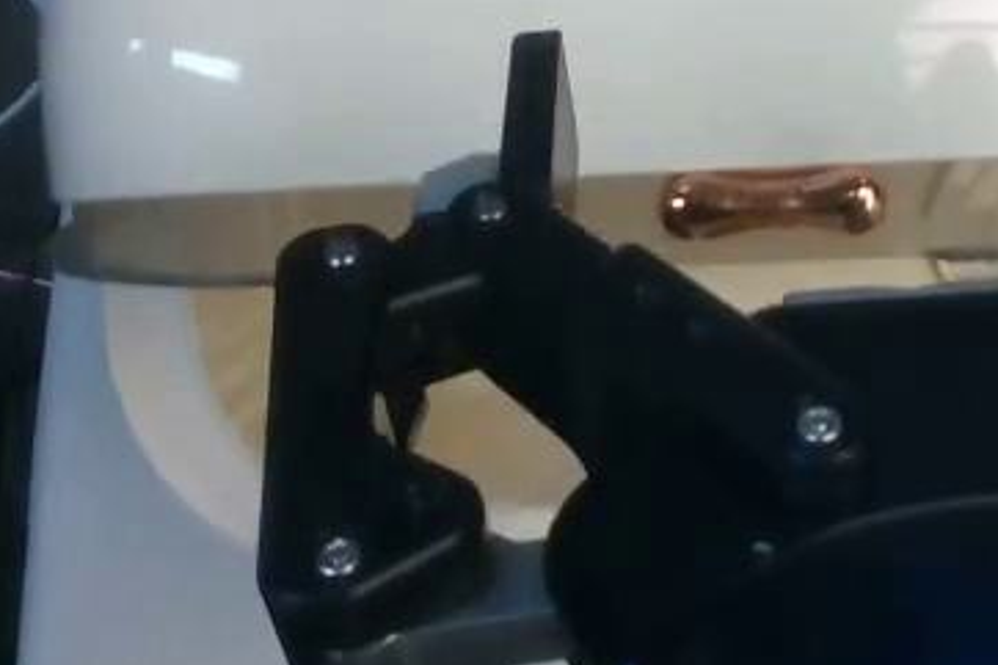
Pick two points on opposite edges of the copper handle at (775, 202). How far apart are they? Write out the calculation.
Real size: about 4.2 cm
Endpoints: (659, 206), (883, 199)
Size in pixels = sqrt((883 - 659)^2 + (206 - 199)^2) = 224 px
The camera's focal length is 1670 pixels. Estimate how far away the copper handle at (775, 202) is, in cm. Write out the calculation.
Depth = focal length * real size / size in pixels = 1670 * 4.2 / 224 = 31.3 cm
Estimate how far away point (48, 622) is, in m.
0.638
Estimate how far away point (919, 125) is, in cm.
32.4
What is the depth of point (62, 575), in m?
0.635
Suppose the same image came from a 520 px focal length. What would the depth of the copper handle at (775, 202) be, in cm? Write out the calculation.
Depth = focal length * real size / size in pixels = 520 * 4.2 / 224 = 9.8 cm
